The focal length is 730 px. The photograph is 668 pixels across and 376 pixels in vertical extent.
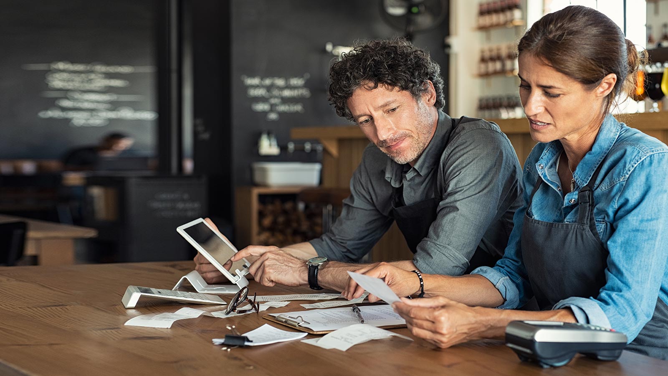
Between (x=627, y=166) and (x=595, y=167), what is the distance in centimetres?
10

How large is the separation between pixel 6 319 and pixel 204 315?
17.7 inches

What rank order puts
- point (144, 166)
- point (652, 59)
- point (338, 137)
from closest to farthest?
1. point (652, 59)
2. point (338, 137)
3. point (144, 166)

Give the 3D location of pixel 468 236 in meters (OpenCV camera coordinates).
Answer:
(0.36, 0.13, 1.96)

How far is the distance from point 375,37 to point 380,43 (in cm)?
523

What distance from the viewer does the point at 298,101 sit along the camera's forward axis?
694 centimetres

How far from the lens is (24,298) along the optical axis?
6.18ft

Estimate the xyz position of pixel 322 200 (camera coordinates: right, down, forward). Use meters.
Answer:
(-0.07, 0.08, 4.33)

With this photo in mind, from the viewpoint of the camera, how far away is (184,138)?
902 centimetres

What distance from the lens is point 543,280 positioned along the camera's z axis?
1.65 meters

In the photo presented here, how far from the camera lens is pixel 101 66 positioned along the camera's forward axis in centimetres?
895

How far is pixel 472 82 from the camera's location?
7.51 metres

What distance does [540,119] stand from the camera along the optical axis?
1.59 metres

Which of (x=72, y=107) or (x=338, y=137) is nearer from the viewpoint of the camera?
(x=338, y=137)

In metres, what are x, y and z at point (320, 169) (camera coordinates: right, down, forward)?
(-0.12, -0.17, 6.77)

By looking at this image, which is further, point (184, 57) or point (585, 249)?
point (184, 57)

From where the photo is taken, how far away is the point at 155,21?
30.0ft

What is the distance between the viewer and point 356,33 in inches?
285

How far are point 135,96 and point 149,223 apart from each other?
3620 mm

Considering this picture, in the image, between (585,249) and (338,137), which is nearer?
(585,249)

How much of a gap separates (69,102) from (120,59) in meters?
0.81

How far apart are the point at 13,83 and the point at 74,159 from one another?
1117mm

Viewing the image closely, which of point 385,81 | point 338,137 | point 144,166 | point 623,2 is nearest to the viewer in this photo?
point 385,81
